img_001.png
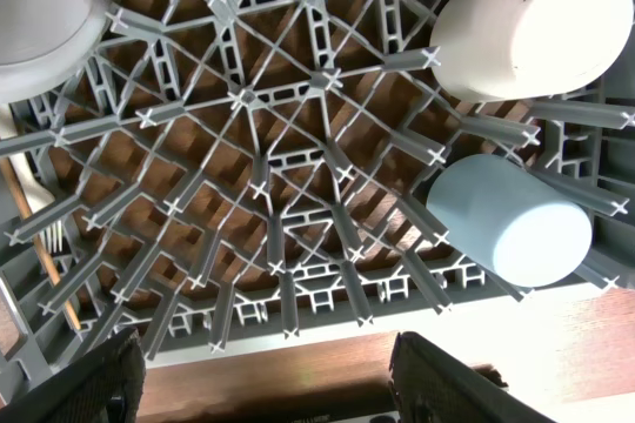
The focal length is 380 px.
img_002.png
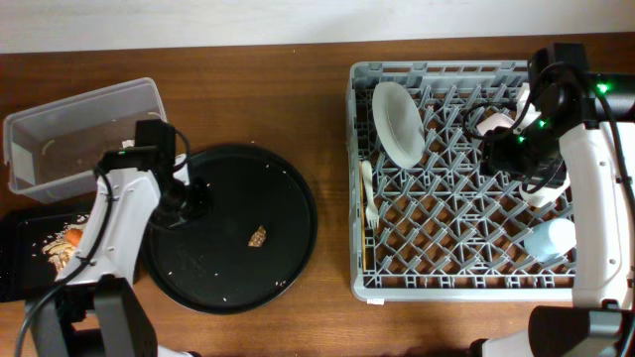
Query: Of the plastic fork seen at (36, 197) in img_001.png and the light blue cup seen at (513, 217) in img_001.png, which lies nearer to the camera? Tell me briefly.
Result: That's the light blue cup.
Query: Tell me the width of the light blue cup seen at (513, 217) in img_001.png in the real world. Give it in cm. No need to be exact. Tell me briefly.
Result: Something like 7 cm.
